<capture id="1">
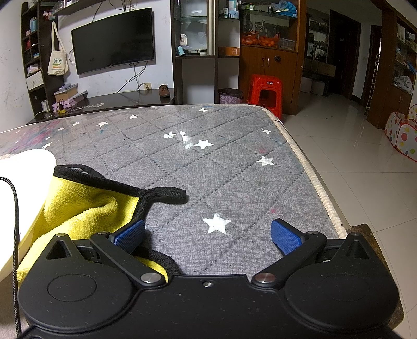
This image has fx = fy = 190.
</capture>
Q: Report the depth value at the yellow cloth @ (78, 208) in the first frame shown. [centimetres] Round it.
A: Somewhere near 15 cm.
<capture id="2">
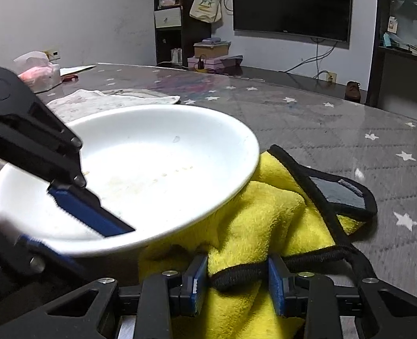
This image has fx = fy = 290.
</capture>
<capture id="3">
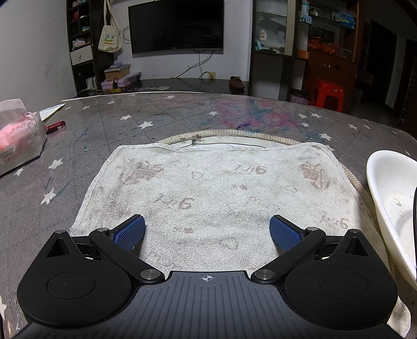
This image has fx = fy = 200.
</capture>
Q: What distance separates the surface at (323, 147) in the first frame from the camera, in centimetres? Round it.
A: That's 168 cm.
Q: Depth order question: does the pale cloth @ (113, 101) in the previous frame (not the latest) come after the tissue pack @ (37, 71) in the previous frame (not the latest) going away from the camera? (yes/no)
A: No.
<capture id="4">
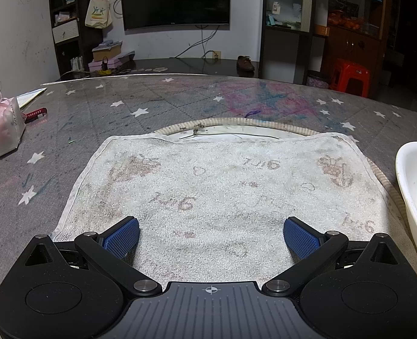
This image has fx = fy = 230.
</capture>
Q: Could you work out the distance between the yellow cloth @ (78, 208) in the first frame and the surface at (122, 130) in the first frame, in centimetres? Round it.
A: About 19 cm apart.
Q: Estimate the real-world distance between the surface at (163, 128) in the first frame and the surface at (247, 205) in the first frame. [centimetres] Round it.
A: ~19 cm
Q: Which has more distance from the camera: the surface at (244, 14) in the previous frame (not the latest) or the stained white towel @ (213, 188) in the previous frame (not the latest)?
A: That would be the surface at (244, 14) in the previous frame (not the latest).
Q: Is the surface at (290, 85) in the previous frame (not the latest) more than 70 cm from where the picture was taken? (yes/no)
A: Yes.
